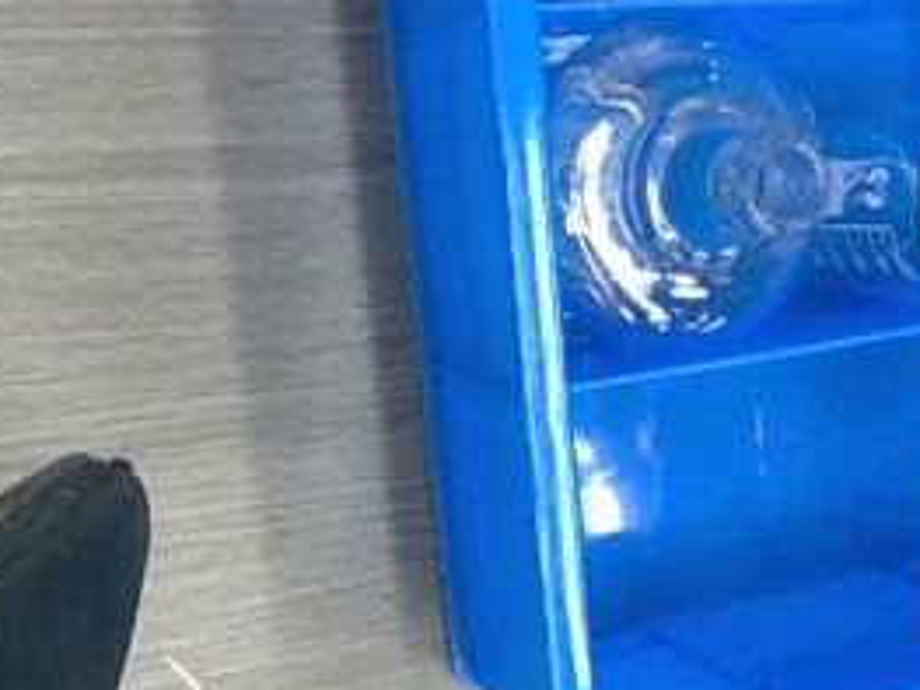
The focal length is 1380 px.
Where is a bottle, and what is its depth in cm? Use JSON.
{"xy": [690, 169], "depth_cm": 30.4}
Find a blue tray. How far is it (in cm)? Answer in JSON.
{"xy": [683, 527], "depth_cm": 38.2}
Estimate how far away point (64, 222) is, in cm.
31.5
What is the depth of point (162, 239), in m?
0.32
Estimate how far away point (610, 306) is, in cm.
31.3
